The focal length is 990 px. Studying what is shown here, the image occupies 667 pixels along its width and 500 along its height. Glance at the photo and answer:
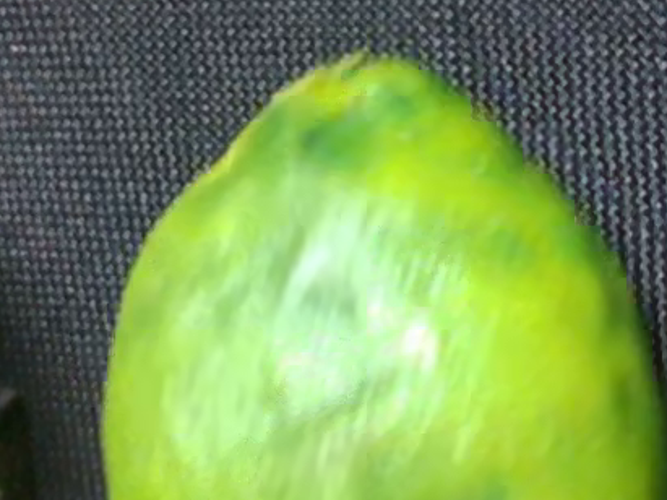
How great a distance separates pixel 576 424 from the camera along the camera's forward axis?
9.2cm

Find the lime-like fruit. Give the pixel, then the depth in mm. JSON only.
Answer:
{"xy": [383, 348], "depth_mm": 91}

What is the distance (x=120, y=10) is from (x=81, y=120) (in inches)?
0.71

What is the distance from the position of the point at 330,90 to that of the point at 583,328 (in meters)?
0.036

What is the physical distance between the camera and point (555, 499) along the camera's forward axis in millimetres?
92

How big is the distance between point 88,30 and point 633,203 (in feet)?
0.273

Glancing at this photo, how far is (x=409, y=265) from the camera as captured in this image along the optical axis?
9.1cm

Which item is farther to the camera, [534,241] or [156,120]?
[156,120]

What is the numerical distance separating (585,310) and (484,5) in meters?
0.054

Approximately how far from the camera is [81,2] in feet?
0.486

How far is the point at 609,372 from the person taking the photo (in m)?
0.095

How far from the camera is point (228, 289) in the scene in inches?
3.73

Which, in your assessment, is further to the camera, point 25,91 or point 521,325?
point 25,91

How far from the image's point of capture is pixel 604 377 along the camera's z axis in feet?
0.308

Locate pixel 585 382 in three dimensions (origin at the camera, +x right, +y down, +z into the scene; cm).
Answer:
(2.3, 1.2, 9.2)

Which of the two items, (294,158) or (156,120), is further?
(156,120)

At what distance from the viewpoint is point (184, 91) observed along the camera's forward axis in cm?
14.7

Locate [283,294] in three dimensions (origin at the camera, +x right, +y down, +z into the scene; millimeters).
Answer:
(-5, 4, 93)
